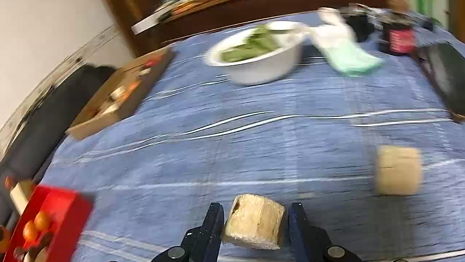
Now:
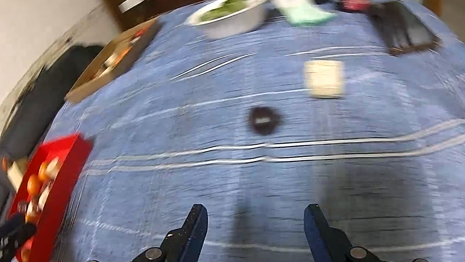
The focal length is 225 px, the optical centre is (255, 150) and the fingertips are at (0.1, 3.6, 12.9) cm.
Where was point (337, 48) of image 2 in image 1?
[395, 111]
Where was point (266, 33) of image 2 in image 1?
[304, 82]
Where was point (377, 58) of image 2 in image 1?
[441, 126]
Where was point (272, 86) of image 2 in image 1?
[322, 168]
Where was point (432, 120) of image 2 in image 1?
out of view
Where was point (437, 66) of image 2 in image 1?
out of view
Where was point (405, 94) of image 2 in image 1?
out of view
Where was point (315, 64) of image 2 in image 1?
[387, 154]
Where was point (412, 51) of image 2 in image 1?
out of view
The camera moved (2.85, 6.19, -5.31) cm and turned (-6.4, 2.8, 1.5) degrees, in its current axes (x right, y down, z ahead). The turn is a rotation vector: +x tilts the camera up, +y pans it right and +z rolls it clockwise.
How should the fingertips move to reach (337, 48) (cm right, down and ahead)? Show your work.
Match in image 1: (395, 111)
Lens distortion: too large to triangulate
Depth ≈ 24.5 cm
Right of the camera ≈ 10.1 cm
Down from the camera ≈ -12.6 cm
From the fingertips = (right, down, depth) - fingertips = (10.1, -12.6, 24.5) - (0.1, 3.6, 12.9) = (10.0, -16.2, 11.6) cm
Is that point where the fingertips would close? no
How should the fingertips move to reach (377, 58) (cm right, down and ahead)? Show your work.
Match in image 1: (441, 126)
Lens distortion: too large to triangulate
Depth ≈ 21.8 cm
Right of the camera ≈ 14.1 cm
Down from the camera ≈ -10.7 cm
From the fingertips = (right, down, depth) - fingertips = (14.1, -10.7, 21.8) - (0.1, 3.6, 12.9) = (14.0, -14.3, 8.9) cm
Is that point where the fingertips would close? no
